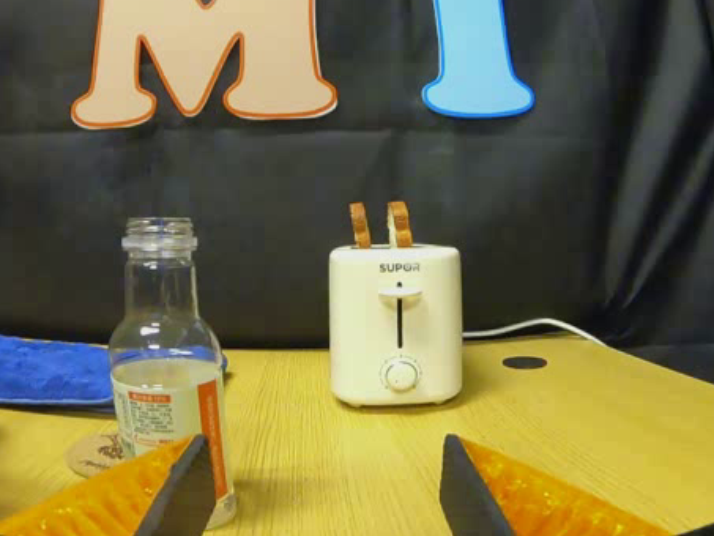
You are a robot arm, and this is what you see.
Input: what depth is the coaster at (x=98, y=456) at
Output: about 33.3 cm
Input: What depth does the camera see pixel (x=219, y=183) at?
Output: about 65.4 cm
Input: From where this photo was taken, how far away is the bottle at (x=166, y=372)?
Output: about 24.2 cm
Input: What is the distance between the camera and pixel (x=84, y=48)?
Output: about 60.1 cm
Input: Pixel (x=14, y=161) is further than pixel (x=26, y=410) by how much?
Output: about 20.6 cm
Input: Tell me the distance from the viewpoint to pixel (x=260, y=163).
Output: about 65.4 cm
